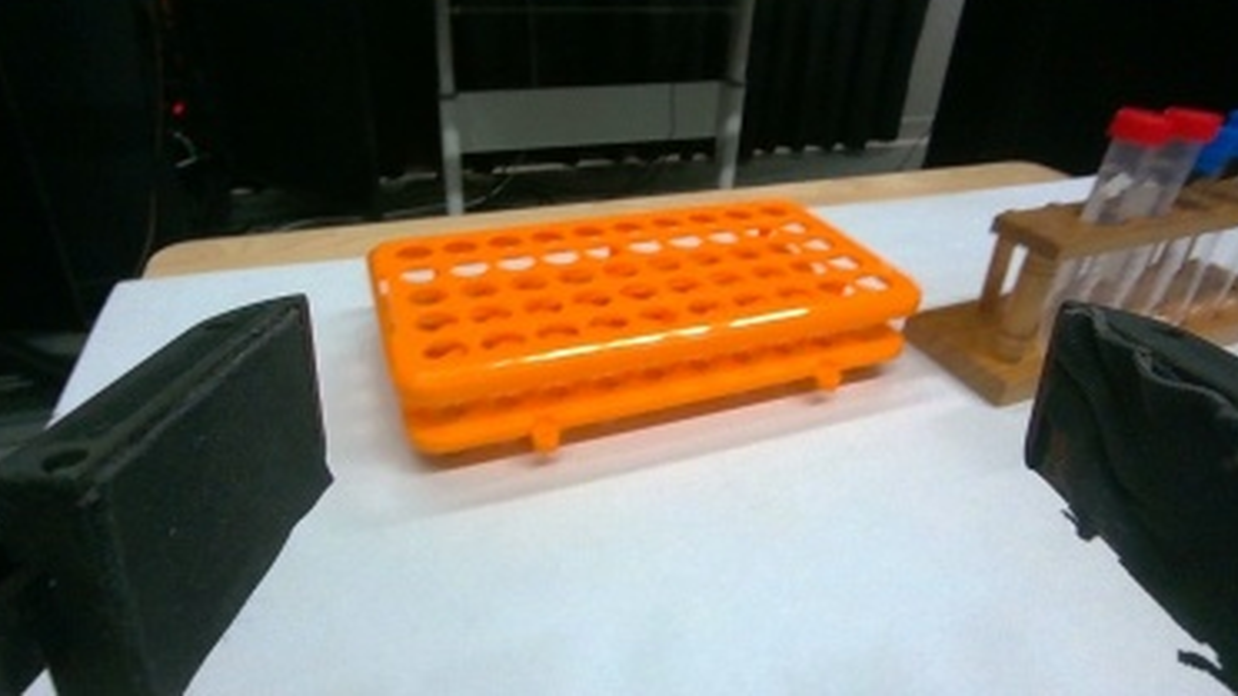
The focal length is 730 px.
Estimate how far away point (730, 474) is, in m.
0.296
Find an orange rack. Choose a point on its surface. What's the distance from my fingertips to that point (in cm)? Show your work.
Where the fingertips would meet: pixel (667, 345), depth ≈ 11.4 cm
Orange rack: pixel (564, 324), depth ≈ 30.3 cm
Forward = object depth - fingertip depth = 30.3 - 11.4 = 18.9 cm
Right of the fingertips ≈ -2.7 cm
Down from the fingertips ≈ 0.4 cm
Total distance = √(forward² + right² + down²) = √(18.9² + (-2.7)² + 0.4²) = 19.1 cm
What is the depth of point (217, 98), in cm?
187.8
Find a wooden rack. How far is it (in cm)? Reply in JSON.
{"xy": [1229, 304], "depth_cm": 41.0}
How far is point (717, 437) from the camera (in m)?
0.315
